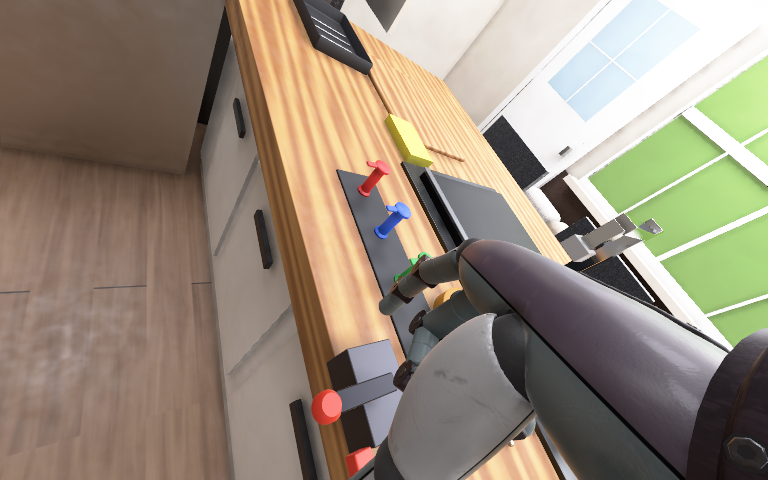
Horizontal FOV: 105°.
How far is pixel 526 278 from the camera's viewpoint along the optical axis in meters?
0.09

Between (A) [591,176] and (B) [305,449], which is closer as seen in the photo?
(B) [305,449]

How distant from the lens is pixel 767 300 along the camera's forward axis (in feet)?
5.09

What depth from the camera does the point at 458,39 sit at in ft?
9.75

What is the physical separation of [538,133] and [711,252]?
4.411ft

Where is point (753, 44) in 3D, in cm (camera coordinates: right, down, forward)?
(208.1, -110.1, 167.4)

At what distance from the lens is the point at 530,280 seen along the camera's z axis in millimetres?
83

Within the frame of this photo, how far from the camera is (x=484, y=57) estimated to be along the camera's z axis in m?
2.94

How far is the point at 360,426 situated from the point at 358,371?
56 millimetres

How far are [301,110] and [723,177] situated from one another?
2333 millimetres

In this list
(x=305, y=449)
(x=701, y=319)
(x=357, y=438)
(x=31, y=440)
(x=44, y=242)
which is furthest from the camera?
(x=701, y=319)

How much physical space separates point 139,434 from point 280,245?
83.7 centimetres

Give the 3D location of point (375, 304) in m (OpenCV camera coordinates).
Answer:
(-0.014, 0.107, 0.491)

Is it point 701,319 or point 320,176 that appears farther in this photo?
point 701,319

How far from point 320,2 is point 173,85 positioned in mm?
637

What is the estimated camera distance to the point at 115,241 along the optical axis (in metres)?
1.11

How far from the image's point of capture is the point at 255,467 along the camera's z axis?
29.32 inches

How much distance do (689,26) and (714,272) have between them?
1485mm

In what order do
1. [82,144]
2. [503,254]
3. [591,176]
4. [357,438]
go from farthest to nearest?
[591,176] → [82,144] → [357,438] → [503,254]

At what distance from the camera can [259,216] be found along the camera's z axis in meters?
0.75

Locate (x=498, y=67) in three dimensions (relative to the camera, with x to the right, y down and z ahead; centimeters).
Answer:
(108.8, -164.0, 282.5)

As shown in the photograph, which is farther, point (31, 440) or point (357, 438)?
point (31, 440)

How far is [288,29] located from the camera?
0.91m
